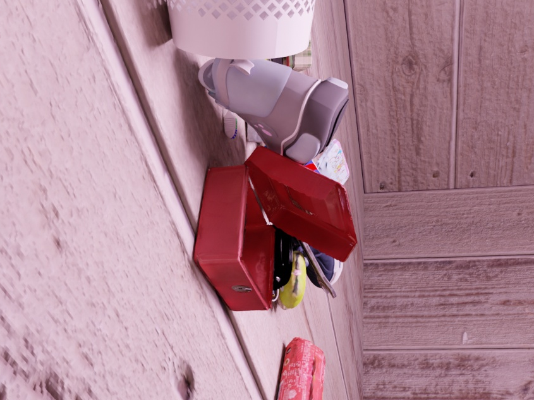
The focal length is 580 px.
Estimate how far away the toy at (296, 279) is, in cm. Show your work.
Opposite edges: (303, 256), (282, 309)
Physical size across the line of sight ~ 9.3 cm
Size in the image = sqrt((303 - 282)**2 + (309 - 256)**2) = 57 px
Distance from the camera = focal length * physical size / size in the image = 580 * 9.3 / 57 = 94.6 cm
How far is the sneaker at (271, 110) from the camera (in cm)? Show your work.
Opposite edges: (198, 72), (337, 128)
Physical size across the line of sight ~ 17.8 cm
Size in the image = sqrt((337 - 198)**2 + (128 - 72)**2) = 150 px
Distance from the camera = focal length * physical size / size in the image = 580 * 17.8 / 150 = 68.8 cm
